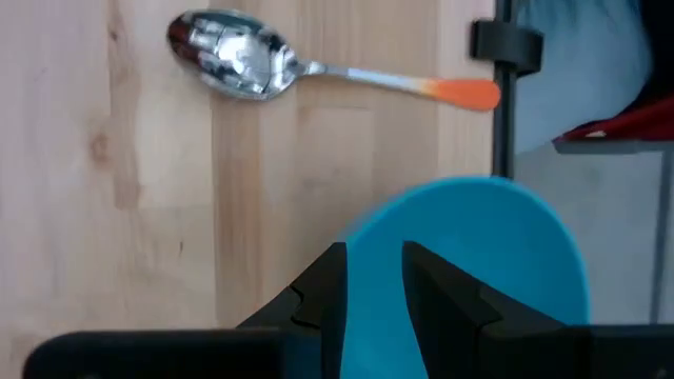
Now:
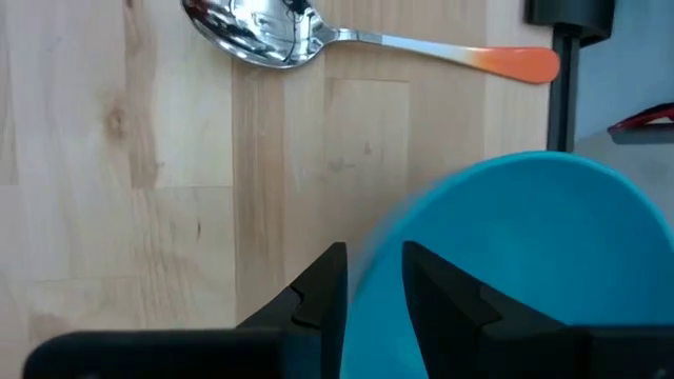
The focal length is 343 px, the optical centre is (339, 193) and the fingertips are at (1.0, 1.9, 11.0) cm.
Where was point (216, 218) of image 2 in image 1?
[198, 234]
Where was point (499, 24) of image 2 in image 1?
[448, 58]
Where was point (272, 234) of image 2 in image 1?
[249, 249]
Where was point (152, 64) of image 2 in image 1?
[136, 94]
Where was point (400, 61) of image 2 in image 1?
[363, 92]
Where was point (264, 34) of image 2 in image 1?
[246, 69]
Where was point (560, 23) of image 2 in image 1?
[499, 60]
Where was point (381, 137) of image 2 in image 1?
[348, 159]
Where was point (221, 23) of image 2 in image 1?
[212, 64]
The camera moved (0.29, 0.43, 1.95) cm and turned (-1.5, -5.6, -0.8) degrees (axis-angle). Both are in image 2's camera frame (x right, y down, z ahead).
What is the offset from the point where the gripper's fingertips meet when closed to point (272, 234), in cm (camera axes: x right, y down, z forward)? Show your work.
Same point in image 1: (249, 249)
Lens distortion: small
With the camera's turn undone = (249, 249) rotated by (1.5, 5.6, 0.8) degrees = (284, 238)
Shift in x = 284 - 272 = 12 px
Pixels from centre = 284 - 339 = -55 px
Depth = (focal length × move right - pixels from centre × move ahead) / shift = (343 × 0.29 - (-55) × 1.95) / 12 = (99.47 - (-107.25)) / 12 = 206.72 / 12 = 17.2 cm
Right of the camera = (x - centre x) × depth / focal length = (272 - 339) × 17.2 / 343 = -3.4 cm
Down from the camera = (y - centre y) × depth / focal length = (234 - 193) × 17.2 / 343 = 2.1 cm
Offset = (right, down, depth) - fingertips = (-3.4, 2.1, 17.2) - (1.0, 1.9, 11.0) = (-4.4, 0.2, 6.2) cm
Between the fingers? no
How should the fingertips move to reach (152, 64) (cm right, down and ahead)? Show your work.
Same point in image 1: (136, 94)
Lens distortion: small
With the camera's turn undone = (136, 94) rotated by (1.5, 5.6, 0.8) degrees = (179, 87)
Shift in x = 179 - 152 = 27 px
Pixels from centre = 179 - 339 = -160 px
Depth = (focal length × move right - pixels from centre × move ahead) / shift = (343 × 0.29 - (-160) × 1.95) / 27 = (99.47 - (-312)) / 27 = 411.47 / 27 = 15.2 cm
Right of the camera ≈ -8.4 cm
Down from the camera ≈ -5.8 cm
Offset = (right, down, depth) - fingertips = (-8.4, -5.8, 15.2) - (1.0, 1.9, 11.0) = (-9.4, -7.7, 4.2) cm
Between the fingers? no
